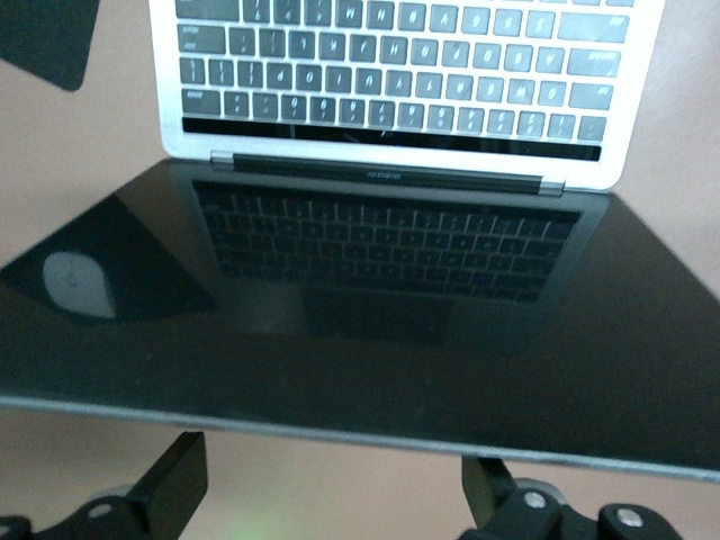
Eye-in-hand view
Side offset from my fingertips to the laptop located at (511, 95)?
10.1cm right
Gripper vs the laptop located at (511, 95) in the camera picture: move up or move down to point straight at it?
Up
how far do the fingers have to go forward to get to the laptop located at (511, 95)
Approx. 11.8cm
